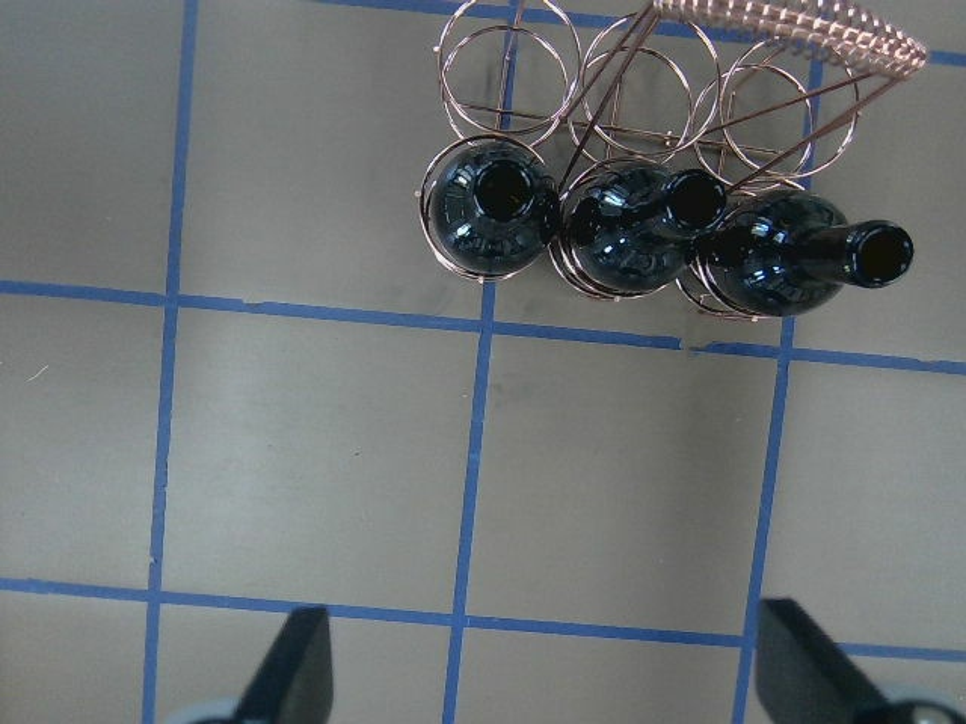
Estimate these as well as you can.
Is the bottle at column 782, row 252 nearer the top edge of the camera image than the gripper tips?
yes

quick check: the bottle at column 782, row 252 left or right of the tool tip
right

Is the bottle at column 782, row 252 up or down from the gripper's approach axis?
up

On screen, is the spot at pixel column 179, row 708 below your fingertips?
yes

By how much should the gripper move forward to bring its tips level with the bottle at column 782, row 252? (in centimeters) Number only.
21.7

